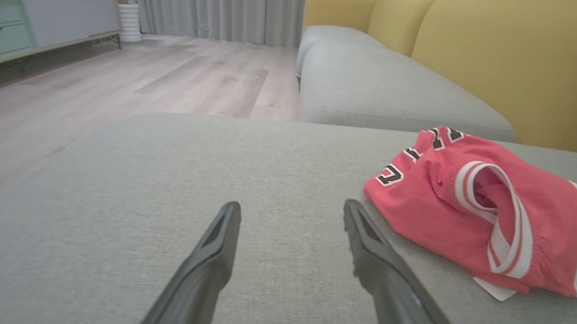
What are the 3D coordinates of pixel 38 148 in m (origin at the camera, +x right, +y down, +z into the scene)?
(-0.997, -0.055, 1.044)

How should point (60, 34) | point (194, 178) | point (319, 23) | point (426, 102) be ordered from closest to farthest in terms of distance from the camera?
point (194, 178) < point (426, 102) < point (60, 34) < point (319, 23)

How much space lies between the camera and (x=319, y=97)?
2.520 feet

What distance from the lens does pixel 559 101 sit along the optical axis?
63.8 cm

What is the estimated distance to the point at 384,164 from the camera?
351 millimetres

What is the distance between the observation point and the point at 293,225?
0.25 meters

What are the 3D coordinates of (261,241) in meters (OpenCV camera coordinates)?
(-0.024, 0.070, 0.230)

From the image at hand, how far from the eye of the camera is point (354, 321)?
0.587 ft

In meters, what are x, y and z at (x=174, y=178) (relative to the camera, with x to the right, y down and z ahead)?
(-0.128, 0.018, 0.301)

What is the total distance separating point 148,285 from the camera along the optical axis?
0.628 feet

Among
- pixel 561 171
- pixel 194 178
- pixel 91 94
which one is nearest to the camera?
pixel 194 178

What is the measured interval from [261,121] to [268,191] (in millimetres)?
209

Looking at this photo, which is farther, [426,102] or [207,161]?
[426,102]

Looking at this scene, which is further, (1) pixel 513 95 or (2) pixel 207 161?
(1) pixel 513 95

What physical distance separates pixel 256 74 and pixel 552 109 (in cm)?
196.7

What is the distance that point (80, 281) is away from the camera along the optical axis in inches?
7.50

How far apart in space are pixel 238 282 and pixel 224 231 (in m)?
0.13

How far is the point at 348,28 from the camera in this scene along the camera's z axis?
269.5 centimetres

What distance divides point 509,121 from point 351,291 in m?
0.87

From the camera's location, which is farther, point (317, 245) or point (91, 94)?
point (91, 94)

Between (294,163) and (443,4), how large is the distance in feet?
4.77

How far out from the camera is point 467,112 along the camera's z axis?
28.12 inches

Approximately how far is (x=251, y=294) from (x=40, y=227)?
207 mm
